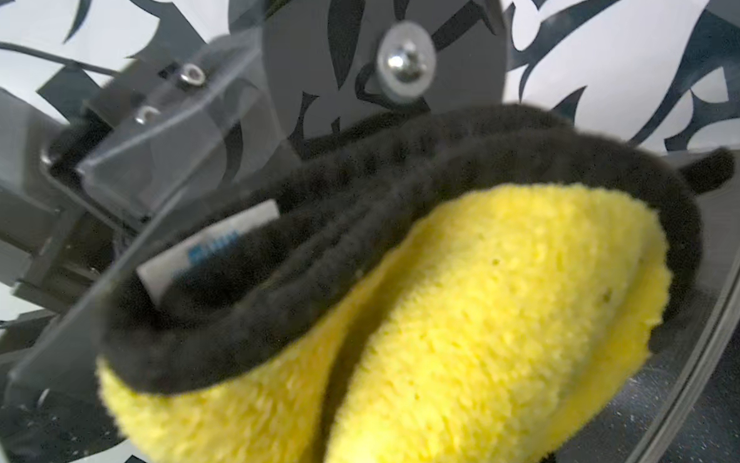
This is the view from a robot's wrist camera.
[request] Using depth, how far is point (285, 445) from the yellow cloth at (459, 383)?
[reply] 1.1 inches
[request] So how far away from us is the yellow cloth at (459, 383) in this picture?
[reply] 2.2 inches
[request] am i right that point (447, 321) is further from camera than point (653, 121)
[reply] no
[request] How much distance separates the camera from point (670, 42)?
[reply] 16.1 inches
